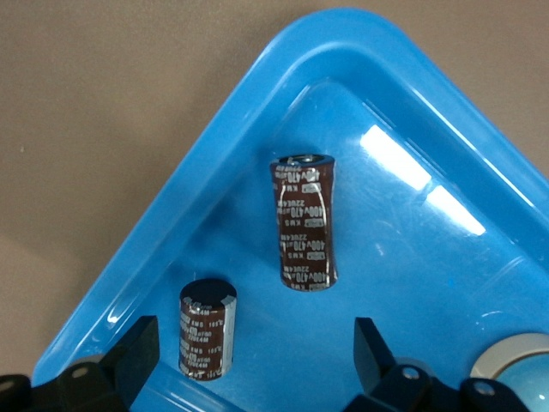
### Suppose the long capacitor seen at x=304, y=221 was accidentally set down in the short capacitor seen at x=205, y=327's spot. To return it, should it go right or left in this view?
right

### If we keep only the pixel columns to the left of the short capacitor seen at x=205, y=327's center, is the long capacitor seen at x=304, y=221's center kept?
no

